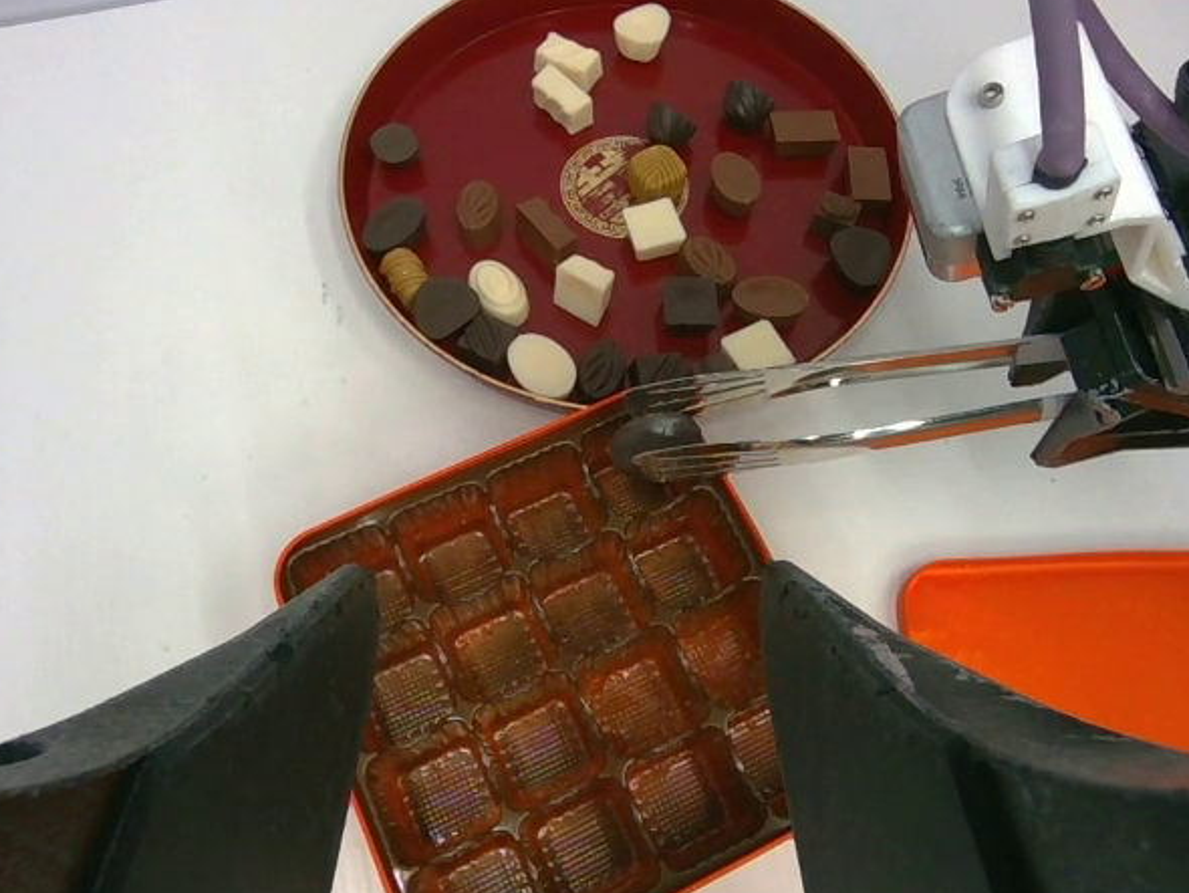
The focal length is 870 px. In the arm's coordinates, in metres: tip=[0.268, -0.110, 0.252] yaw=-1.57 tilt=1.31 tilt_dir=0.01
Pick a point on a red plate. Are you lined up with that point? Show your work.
Red plate: pixel (476, 87)
Spot straight below the gripper: (574, 736)
Gap right in the image ≈ -0.057 m
Gap up in the image ≈ 0.363 m
Image right, in the arm's axes = (cos(yaw), sin(yaw)) = (cos(-1.57), sin(-1.57)) = (0.001, -1.000)
Image up, in the arm's axes = (-sin(yaw), cos(yaw)) = (1.000, 0.001)
Move = gap right × image right + gap up × image up = -0.057 × (0.001, -1.000) + 0.363 × (1.000, 0.001) = (0.363, 0.057) m
Target = tip + move = (0.268, -0.110) + (0.363, 0.057) = (0.631, -0.053) m
Distance to move = √(0.363² + 0.057²) = 0.367 m
Lined up (within 0.02 m)? 0.367 ≥ 0.02, so no
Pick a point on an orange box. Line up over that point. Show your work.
Orange box: pixel (557, 672)
Spot straight below the gripper: (574, 736)
Gap right in the image ≈ -0.007 m
Gap up in the image ≈ 0.024 m
Image right, in the arm's axes = (cos(yaw), sin(yaw)) = (cos(-1.57), sin(-1.57)) = (0.001, -1.000)
Image up, in the arm's axes = (-sin(yaw), cos(yaw)) = (1.000, 0.001)
Move = gap right × image right + gap up × image up = -0.007 × (0.001, -1.000) + 0.024 × (1.000, 0.001) = (0.024, 0.007) m
Target = tip + move = (0.268, -0.110) + (0.024, 0.007) = (0.292, -0.103) m
Distance to move = √(0.024² + 0.007²) = 0.025 m
Lined up already (within 0.02 m)? 0.025 ≥ 0.02, so no
